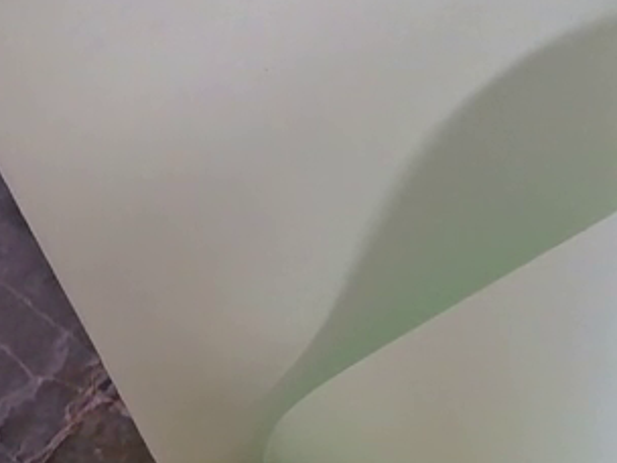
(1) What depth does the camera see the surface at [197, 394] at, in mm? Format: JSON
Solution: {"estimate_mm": 100}
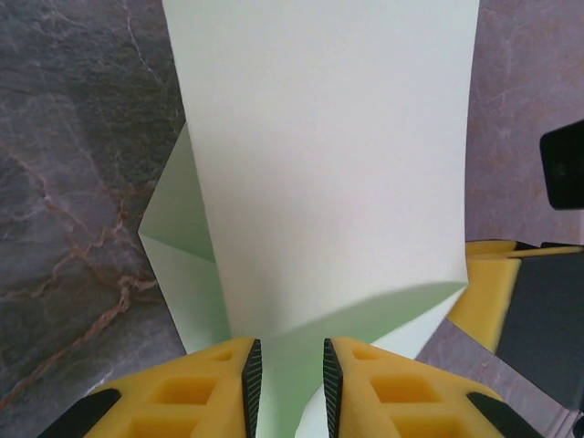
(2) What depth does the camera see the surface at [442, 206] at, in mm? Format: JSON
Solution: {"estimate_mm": 125}
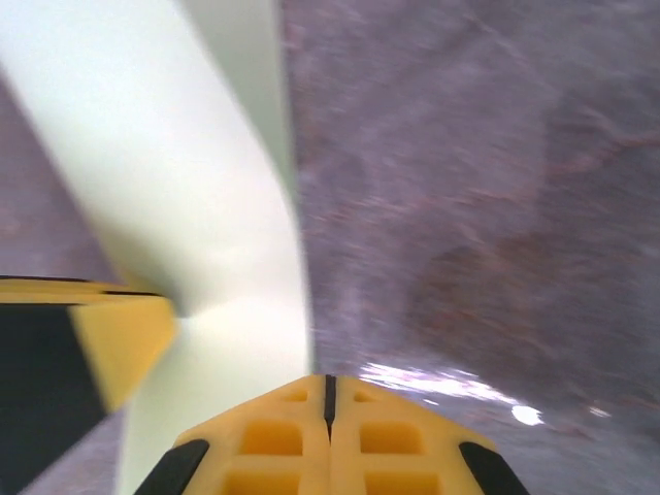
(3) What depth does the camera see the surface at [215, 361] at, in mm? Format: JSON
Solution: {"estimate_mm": 154}
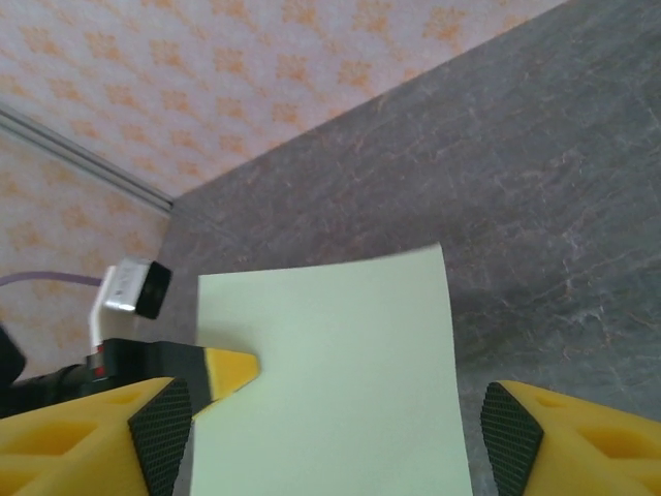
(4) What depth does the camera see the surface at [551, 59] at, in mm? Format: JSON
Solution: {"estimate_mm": 443}
